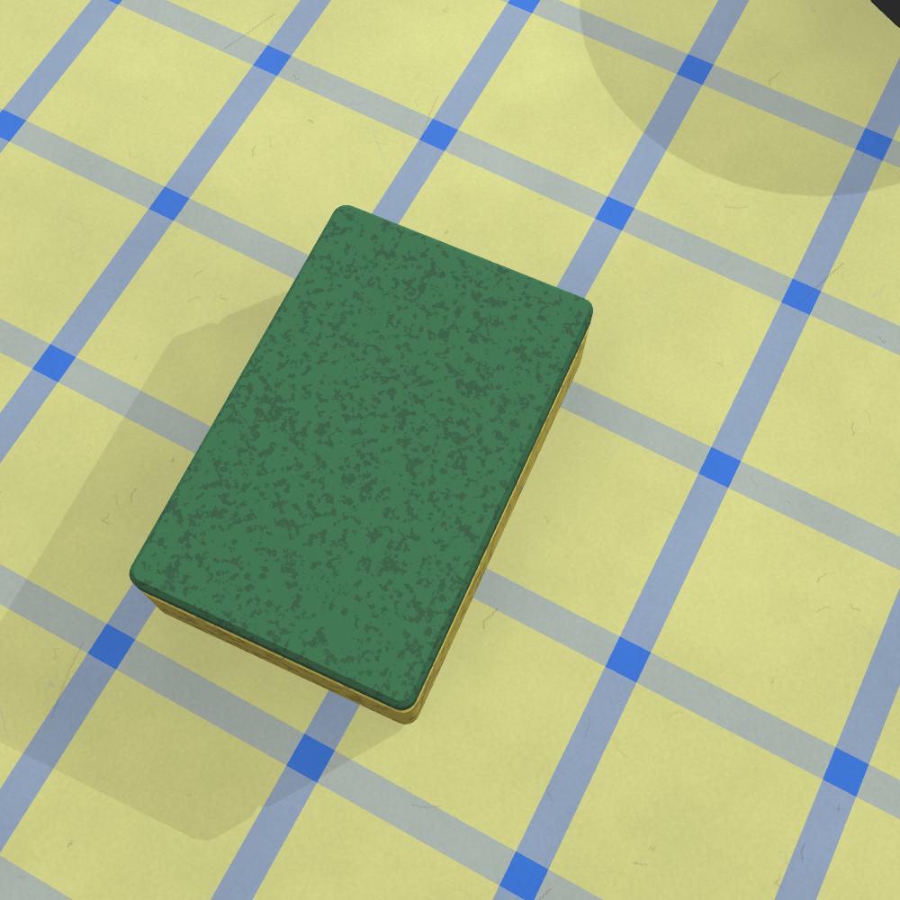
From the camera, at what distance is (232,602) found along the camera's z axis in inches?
8.48

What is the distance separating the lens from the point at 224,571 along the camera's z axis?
8.56 inches

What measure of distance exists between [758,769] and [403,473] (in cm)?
9.2

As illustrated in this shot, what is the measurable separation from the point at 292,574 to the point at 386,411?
0.04 m

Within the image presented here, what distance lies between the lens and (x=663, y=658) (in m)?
0.24

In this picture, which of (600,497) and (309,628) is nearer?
(309,628)

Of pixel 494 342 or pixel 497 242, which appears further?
pixel 497 242

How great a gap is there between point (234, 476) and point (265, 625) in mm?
30

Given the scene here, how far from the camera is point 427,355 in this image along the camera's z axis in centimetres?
23.4

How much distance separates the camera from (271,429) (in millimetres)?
228

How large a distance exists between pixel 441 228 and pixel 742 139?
0.256 feet

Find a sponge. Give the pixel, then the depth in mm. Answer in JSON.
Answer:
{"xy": [367, 462], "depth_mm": 225}

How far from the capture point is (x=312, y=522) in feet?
0.72

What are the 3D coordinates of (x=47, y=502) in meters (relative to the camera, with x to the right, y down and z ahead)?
(-0.087, 0.011, 0.250)

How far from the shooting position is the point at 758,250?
0.27m

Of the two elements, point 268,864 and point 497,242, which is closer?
point 268,864

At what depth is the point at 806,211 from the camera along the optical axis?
27.6 cm

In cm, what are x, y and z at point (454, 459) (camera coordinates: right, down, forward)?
(0.1, 0.2, 22.6)
